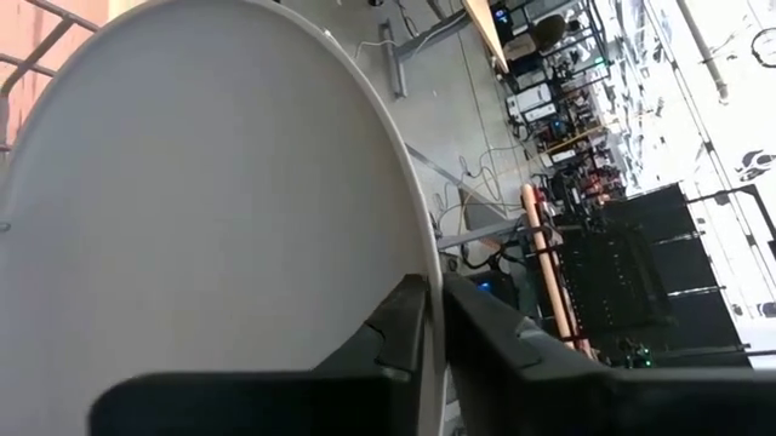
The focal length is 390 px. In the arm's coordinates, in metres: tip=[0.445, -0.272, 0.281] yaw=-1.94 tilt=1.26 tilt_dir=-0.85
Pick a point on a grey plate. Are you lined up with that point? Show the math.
Grey plate: pixel (207, 207)
Going straight down, the gripper lands at: (241, 341)
Gap right in the picture ≈ -0.028 m
Gap up in the picture ≈ 0.046 m
Picture right, in the arm's axes = (cos(yaw), sin(yaw)) = (cos(-1.94), sin(-1.94)) = (-0.361, -0.933)
Picture up, in the arm's axes = (-sin(yaw), cos(yaw)) = (0.933, -0.361)
Move = gap right * picture right + gap up * picture up = -0.028 * (-0.361, -0.933) + 0.046 * (0.933, -0.361) = (0.053, 0.010) m
Goal = tip + move = (0.445, -0.272) + (0.053, 0.010) = (0.498, -0.262) m
Distance to move = sqrt(0.053^2 + 0.010^2) = 0.054 m
Lined up (within 0.02 m)? 0.054 >= 0.02, so no
